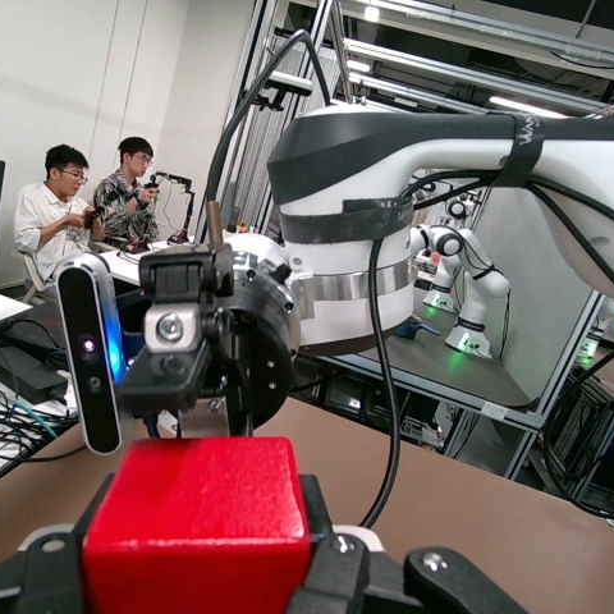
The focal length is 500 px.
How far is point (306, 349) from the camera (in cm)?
35.0
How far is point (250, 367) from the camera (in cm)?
22.3
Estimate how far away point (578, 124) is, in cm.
30.8
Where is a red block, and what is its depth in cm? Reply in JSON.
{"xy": [200, 530], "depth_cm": 10.9}
